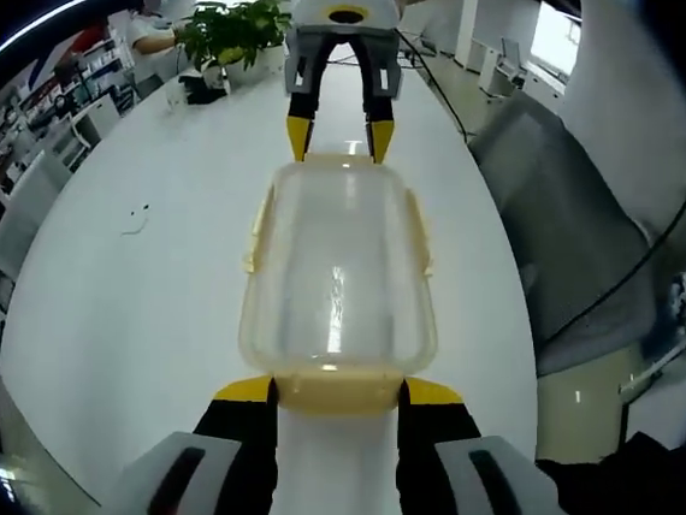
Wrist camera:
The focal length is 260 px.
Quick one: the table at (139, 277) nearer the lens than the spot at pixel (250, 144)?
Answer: Yes.
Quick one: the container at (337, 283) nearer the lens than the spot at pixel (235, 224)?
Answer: Yes.
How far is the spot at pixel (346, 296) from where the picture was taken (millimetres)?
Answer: Depth: 199 mm.
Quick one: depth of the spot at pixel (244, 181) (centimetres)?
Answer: Close to 36.7 cm.
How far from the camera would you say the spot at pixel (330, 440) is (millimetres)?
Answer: 192 mm.
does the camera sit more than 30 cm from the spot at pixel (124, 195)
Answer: Yes.
